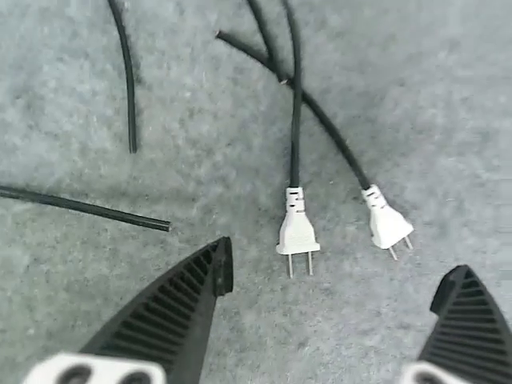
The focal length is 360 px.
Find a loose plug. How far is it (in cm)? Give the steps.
Location: (298, 232)
Edges: (279, 237), (313, 227)
Size in pixels = sqrt((313 - 279)**2 + (237 - 227)**2) = 35 px
Real size ~ 2.1 cm
Distance = focal length * real size / size in pixels = 360 * 2.1 / 35 = 21.6 cm
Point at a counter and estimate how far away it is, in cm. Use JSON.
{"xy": [448, 96], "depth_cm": 23.7}
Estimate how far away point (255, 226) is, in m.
0.213
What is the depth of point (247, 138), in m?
0.205
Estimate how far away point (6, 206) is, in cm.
17.8
